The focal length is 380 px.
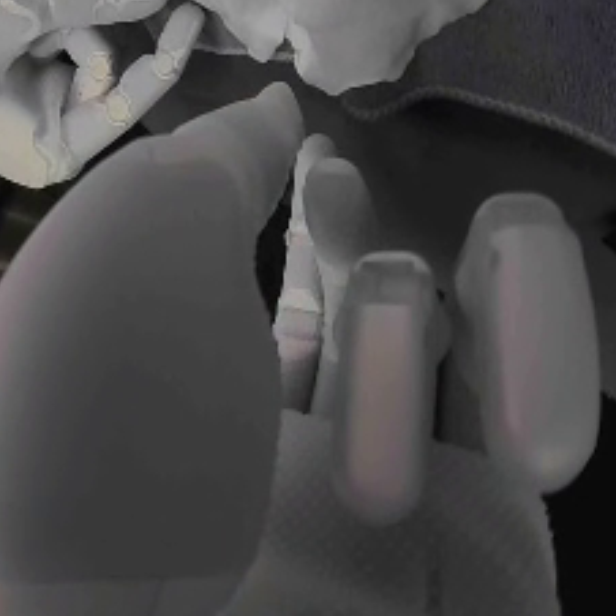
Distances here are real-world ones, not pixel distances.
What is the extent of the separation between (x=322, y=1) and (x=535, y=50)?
0.069m

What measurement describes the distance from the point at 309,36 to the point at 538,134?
0.089 metres

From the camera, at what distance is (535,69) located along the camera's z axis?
0.089 meters

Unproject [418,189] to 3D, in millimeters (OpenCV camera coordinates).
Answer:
(60, -48, 190)

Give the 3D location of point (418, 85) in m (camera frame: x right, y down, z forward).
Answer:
(0.044, -0.065, 0.127)

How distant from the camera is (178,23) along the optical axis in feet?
0.536

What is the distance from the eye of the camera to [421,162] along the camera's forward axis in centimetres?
17.1

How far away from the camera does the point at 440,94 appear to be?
4.89 inches

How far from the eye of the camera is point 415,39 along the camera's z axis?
108 mm

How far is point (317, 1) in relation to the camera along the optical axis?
0.110m

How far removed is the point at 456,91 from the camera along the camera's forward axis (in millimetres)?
117

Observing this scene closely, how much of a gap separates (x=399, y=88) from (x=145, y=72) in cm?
13.0

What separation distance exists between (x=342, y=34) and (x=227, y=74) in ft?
0.472

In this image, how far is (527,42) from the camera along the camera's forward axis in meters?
0.084

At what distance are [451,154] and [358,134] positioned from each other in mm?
54

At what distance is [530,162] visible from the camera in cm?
12.5

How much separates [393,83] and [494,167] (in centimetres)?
5.0

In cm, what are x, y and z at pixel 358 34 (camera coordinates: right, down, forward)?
(2.0, -7.5, 11.5)
